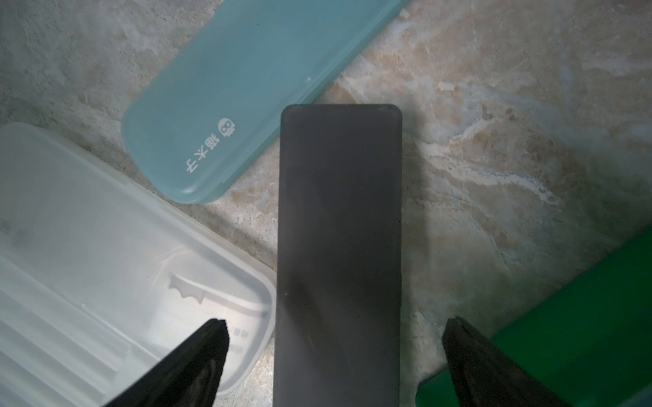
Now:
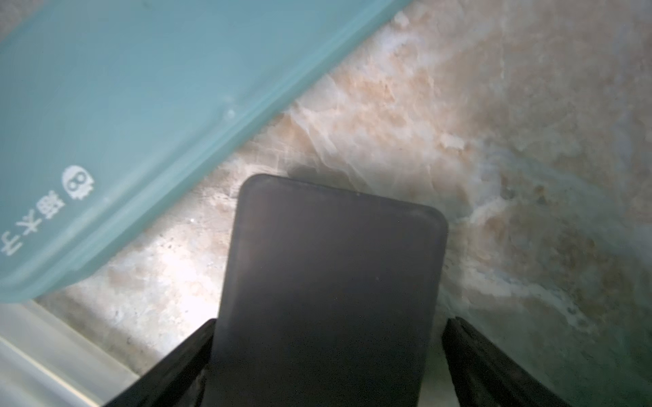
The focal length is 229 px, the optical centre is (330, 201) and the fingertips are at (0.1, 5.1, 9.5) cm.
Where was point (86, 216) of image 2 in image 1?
[231, 147]
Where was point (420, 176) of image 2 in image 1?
[426, 111]
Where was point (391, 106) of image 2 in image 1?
[402, 69]
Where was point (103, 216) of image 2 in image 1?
[238, 148]
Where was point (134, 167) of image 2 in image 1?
[255, 116]
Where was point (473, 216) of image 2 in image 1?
[465, 133]
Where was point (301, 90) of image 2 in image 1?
[344, 65]
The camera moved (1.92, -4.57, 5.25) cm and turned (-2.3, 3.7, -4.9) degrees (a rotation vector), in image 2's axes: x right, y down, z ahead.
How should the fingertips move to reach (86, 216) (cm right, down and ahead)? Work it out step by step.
In image 1: (231, 147)
Lens distortion: small
Corrected for the turn = (231, 147) rotated by (2.3, -3.7, 4.9) degrees = (217, 126)
Shift in x = 217 - 86 = 131 px
Pixels from centre = 217 - 330 = -113 px
Depth = (focal length · move right - pixels from centre · move ahead) / shift = (229 · 1.92 - (-113) · 5.25) / 131 = (439.68 - (-593.25)) / 131 = 1032.93 / 131 = 7.9 cm
Right of the camera = (x - centre x) · depth / focal length = (86 - 330) · 7.9 / 229 = -8.4 cm
Down from the camera = (y - centre y) · depth / focal length = (216 - 201) · 7.9 / 229 = 0.5 cm
From the fingertips = (right, down, depth) - fingertips = (-8.4, 0.5, 7.9) - (0.1, 5.1, 9.5) = (-8.5, -4.6, -1.6) cm
Would closing now pinch that exact spot? no
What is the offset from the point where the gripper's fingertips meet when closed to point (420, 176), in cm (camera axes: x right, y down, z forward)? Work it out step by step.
In image 1: (426, 111)
Lens distortion: small, but non-square pixels can throw off triangulation
Depth ≈ 9.8 cm
Right of the camera = (x - centre x) · depth / focal length = (420 - 330) · 9.8 / 229 = 3.9 cm
Down from the camera = (y - centre y) · depth / focal length = (176 - 201) · 9.8 / 229 = -1.1 cm
From the fingertips = (right, down, depth) - fingertips = (3.9, -1.1, 9.8) - (0.1, 5.1, 9.5) = (3.8, -6.2, 0.3) cm
Would closing now pinch that exact spot? no
